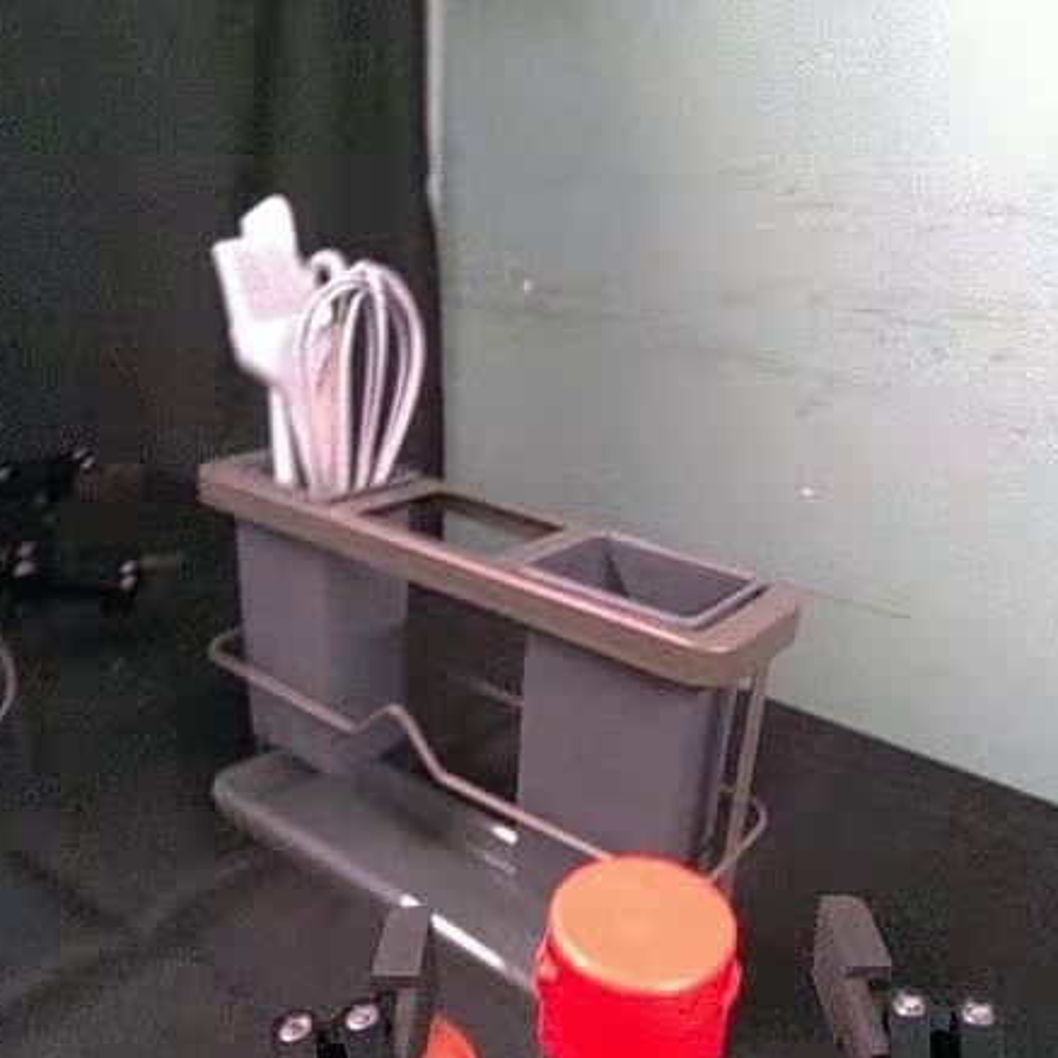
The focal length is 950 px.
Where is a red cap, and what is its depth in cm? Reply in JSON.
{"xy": [638, 977], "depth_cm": 12.9}
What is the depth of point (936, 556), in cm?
77.6
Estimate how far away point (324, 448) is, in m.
0.37
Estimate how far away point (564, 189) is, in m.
0.88
